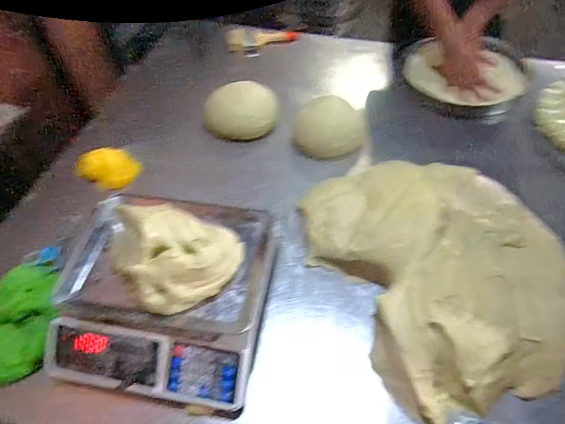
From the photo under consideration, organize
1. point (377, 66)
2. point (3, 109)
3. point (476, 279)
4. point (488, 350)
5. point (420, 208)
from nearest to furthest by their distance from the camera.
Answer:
1. point (488, 350)
2. point (476, 279)
3. point (420, 208)
4. point (377, 66)
5. point (3, 109)

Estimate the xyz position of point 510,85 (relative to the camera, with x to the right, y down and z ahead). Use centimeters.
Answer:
(55.2, -30.4, 96.7)

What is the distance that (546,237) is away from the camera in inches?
27.95

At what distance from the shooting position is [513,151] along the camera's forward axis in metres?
0.967

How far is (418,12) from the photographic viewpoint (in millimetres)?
1039

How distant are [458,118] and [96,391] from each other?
1.017 m

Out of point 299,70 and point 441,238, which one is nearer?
point 441,238

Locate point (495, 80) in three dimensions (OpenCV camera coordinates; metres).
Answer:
(0.523, -0.322, 0.980)

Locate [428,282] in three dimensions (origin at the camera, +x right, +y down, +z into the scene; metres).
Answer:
(0.241, 0.116, 0.660)

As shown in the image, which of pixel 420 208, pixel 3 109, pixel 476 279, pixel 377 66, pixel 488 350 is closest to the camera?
pixel 488 350

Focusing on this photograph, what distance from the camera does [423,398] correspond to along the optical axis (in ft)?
1.981

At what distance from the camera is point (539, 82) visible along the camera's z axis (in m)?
0.956

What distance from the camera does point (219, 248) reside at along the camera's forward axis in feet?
2.101

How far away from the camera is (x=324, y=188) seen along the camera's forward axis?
83.7cm

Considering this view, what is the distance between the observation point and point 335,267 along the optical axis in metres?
0.747

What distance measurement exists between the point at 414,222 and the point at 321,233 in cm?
17.2

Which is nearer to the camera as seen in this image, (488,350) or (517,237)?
(488,350)

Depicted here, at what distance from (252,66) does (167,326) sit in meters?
0.869

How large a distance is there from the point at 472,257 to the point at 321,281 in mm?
267

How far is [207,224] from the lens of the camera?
2.139ft

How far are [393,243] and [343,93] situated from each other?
656mm

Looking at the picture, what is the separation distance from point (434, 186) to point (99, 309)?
2.091 ft
